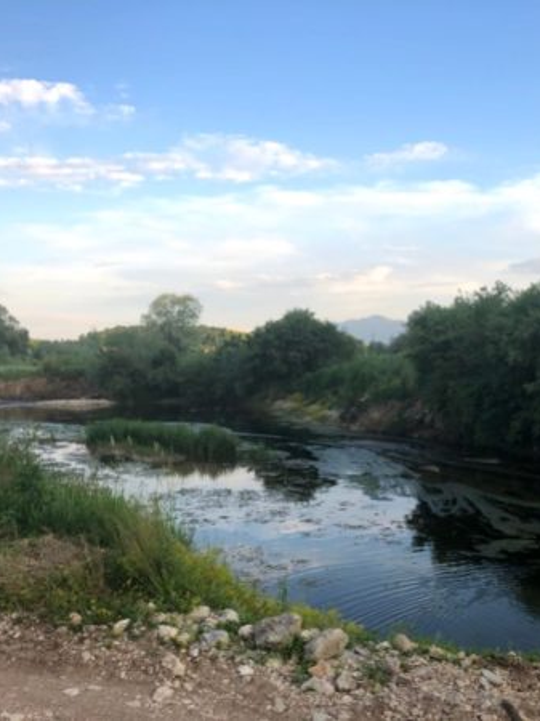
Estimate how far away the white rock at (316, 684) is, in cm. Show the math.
Edge pixels: (302, 683), (335, 691)
True span ≈ 28.5 cm
Span in pixels = sqrt((335 - 302)^2 + (691 - 683)^2) = 34 px
Focal length ≈ 800 px
Distance = focal length * true span / span in pixels = 800 * 28.5 / 34 = 670.6 cm
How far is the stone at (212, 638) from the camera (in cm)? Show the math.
Edge pixels: (199, 638), (229, 638)
True span ≈ 27.7 cm
Span in pixels = 229 - 199 = 30 px
Distance = focal length * true span / span in pixels = 800 * 27.7 / 30 = 738.7 cm
